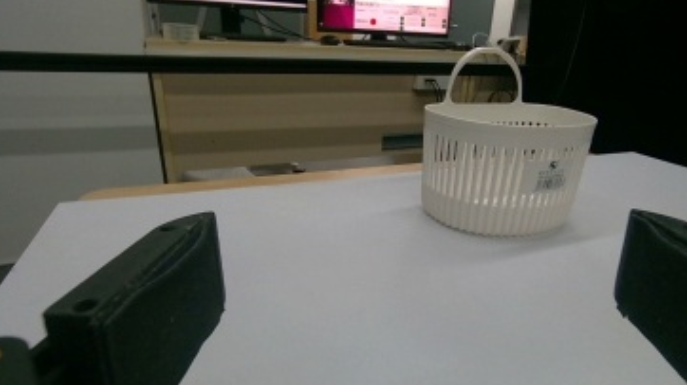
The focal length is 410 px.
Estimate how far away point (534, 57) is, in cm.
147.2
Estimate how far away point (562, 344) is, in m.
0.238
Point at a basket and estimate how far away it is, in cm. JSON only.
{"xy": [505, 148], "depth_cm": 32.9}
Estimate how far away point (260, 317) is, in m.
0.248
